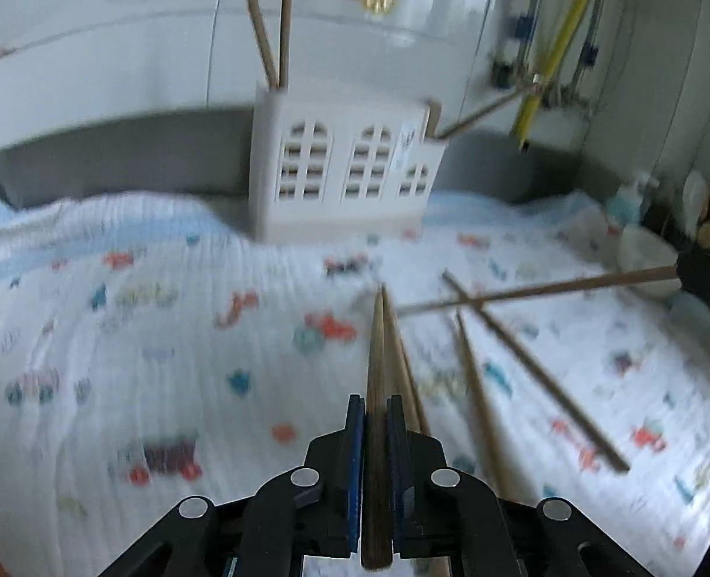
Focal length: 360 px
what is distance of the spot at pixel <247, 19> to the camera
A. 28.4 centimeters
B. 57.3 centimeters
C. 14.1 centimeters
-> A
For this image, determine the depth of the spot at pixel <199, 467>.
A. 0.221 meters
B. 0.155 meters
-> B
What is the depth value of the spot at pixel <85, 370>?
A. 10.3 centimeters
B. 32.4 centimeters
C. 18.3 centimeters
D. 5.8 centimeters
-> C
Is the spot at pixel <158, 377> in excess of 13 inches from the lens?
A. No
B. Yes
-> A
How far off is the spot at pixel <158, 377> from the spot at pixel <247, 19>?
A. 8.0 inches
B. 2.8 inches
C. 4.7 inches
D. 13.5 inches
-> D
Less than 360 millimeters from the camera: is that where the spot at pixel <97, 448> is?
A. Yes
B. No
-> A
